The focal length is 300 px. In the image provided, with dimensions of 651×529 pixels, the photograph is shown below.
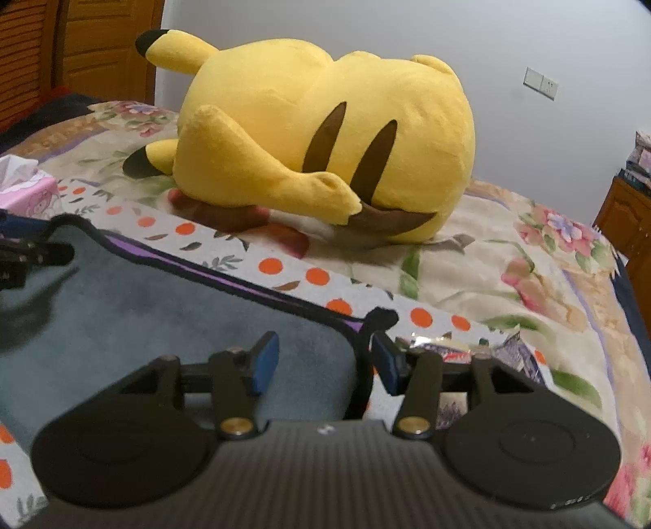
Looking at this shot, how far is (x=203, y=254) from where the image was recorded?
259 millimetres

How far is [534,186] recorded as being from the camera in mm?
1187

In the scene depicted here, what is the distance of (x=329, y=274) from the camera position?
0.272 m

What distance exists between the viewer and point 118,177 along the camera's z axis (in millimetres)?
386

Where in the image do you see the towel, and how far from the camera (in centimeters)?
[163, 309], 18.8 centimeters

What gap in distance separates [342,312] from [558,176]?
4.922 ft

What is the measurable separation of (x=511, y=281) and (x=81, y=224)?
531mm

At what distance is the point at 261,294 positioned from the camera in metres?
0.229

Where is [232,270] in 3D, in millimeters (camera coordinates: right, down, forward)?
(-81, 3, 251)

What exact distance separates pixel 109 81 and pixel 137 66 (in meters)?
0.210

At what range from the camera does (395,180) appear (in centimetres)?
29.2

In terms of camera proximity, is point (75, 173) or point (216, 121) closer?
point (216, 121)

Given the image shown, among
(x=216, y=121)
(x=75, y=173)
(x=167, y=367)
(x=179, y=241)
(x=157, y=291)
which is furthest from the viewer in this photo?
(x=75, y=173)

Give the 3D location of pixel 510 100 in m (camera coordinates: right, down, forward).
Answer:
(0.821, -0.746, 1.014)

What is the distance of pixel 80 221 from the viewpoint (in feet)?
0.802

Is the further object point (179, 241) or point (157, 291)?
point (179, 241)

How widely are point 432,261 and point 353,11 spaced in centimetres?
129.2

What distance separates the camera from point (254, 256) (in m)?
0.271
